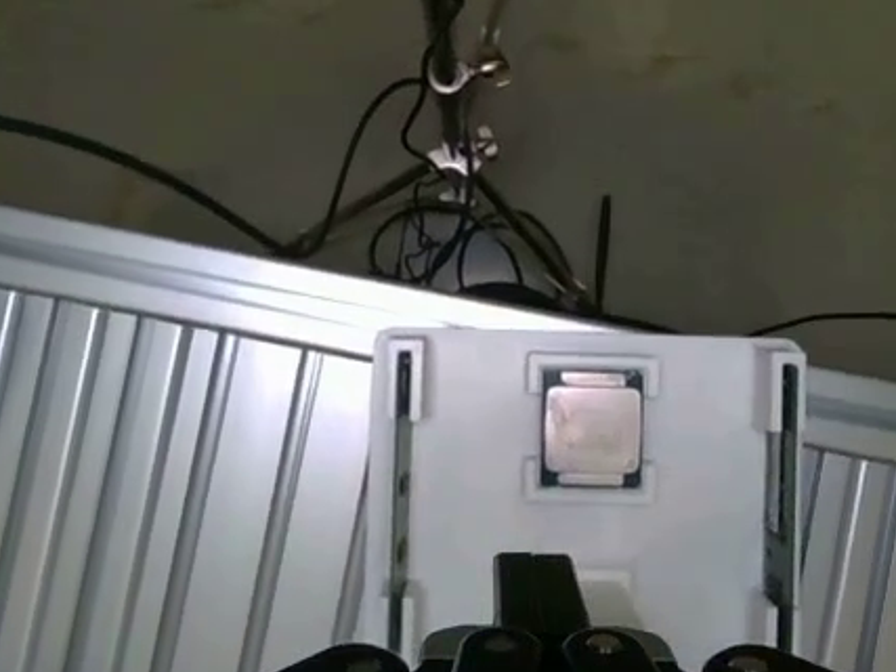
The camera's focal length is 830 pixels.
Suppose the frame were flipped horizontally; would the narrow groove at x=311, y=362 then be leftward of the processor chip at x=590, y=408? no
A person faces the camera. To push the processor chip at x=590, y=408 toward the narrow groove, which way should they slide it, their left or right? right
